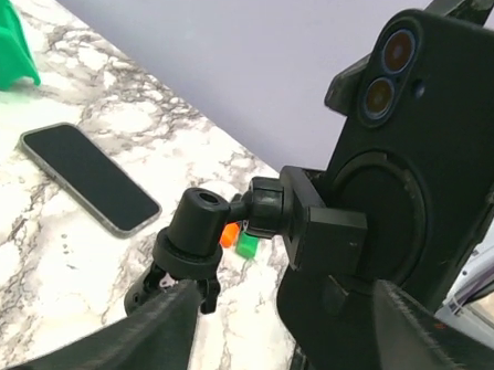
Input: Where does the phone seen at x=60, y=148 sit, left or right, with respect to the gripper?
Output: left
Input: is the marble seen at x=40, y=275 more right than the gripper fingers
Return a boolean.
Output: false
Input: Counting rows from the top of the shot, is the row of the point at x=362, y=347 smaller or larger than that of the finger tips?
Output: larger
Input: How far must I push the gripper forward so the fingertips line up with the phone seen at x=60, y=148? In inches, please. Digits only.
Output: 11.4
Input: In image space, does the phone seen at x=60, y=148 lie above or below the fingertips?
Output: above
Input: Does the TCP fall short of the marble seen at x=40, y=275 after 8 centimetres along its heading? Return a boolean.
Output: true
